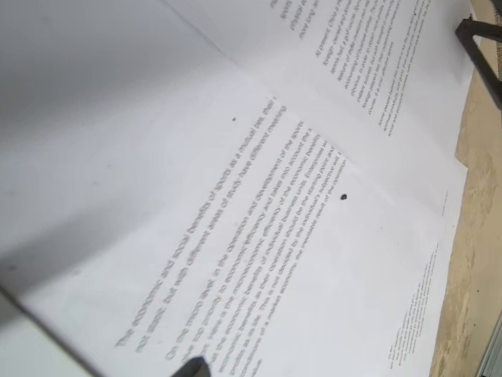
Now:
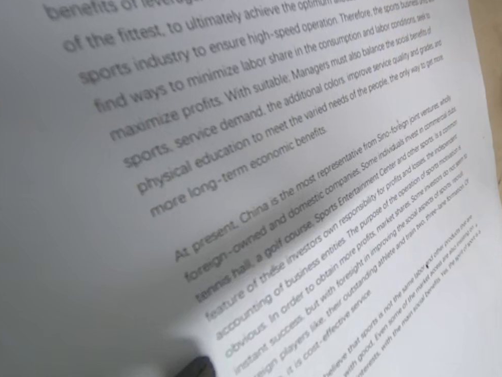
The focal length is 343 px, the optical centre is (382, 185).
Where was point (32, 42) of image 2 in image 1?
out of view
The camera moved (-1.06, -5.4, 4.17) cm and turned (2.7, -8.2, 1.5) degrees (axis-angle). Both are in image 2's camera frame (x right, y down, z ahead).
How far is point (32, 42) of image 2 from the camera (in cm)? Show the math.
Same point in image 1: out of view, so can't triangulate
Estimated depth ≈ 6.8 cm
